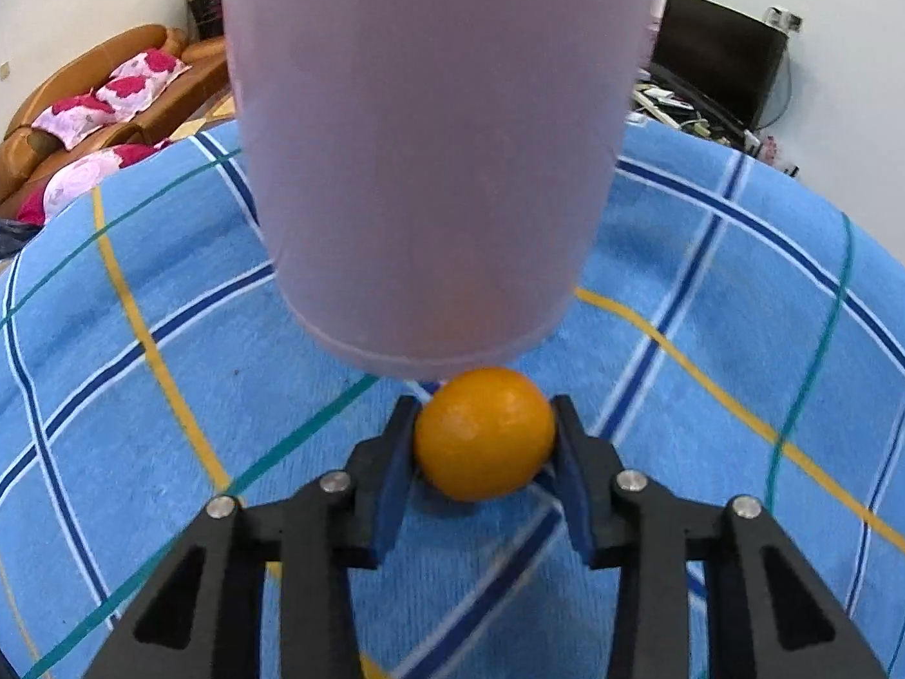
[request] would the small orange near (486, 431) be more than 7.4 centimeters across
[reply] no
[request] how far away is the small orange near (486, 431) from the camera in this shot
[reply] 8.9 centimeters
